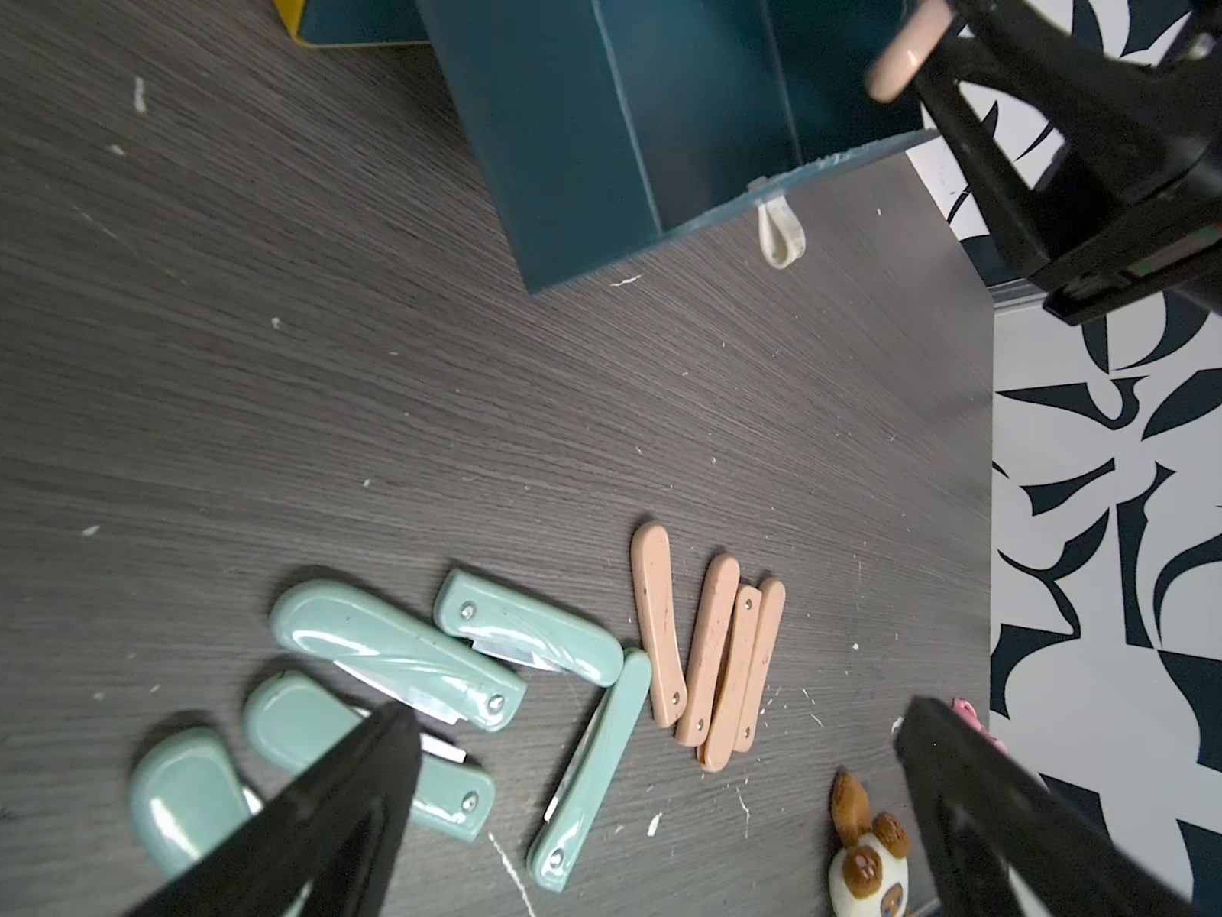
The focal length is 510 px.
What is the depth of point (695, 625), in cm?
30.1
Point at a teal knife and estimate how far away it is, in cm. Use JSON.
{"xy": [329, 622], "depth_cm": 17.0}
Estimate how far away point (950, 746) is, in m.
0.081
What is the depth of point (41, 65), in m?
0.140
